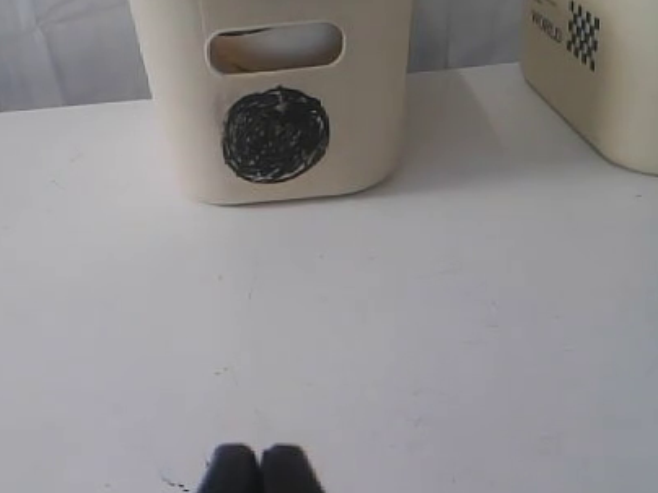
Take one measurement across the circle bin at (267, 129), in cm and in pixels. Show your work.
True span ≈ 15.3 cm
Opposite edges: (147, 69), (404, 69)
Span in pixels = 404 - 147 = 257 px
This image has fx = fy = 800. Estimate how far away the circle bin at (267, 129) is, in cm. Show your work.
Distance = focal length × true span / span in pixels = 800 × 15.3 / 257 = 47.6 cm
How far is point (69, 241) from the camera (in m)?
0.514
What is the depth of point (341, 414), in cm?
35.9
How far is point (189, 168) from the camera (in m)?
0.515
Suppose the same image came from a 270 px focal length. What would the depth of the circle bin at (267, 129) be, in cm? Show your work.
Distance = focal length × true span / span in pixels = 270 × 15.3 / 257 = 16.1 cm
